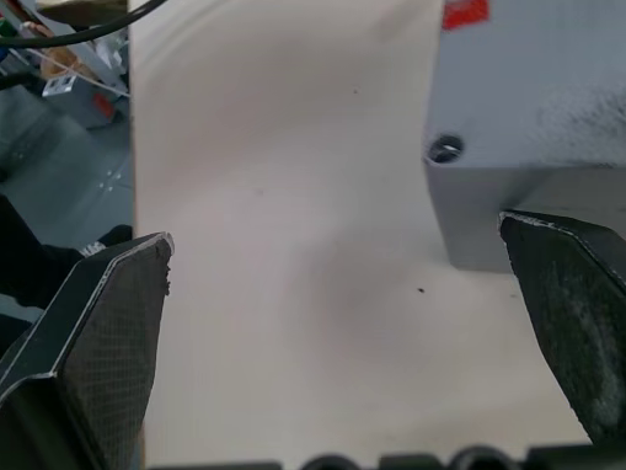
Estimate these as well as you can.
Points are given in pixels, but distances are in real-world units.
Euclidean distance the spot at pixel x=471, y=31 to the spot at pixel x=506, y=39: 0.4 inches
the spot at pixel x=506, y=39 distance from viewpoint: 4.2 inches
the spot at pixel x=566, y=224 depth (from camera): 3.4 inches
